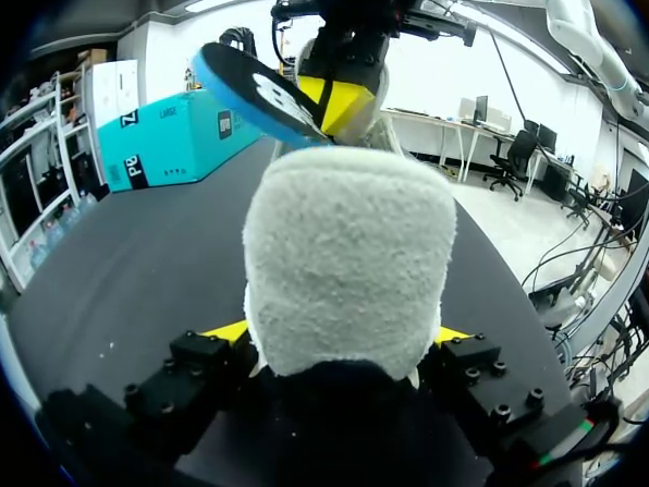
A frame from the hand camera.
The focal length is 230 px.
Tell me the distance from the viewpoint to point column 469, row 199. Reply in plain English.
That's 205 cm.
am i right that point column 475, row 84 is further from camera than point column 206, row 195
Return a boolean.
true
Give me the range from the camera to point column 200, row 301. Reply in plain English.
The camera is 15 cm from point column 200, row 301.
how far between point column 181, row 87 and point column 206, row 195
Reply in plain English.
Around 377 cm.
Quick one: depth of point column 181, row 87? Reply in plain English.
Point column 181, row 87 sits about 241 cm away.
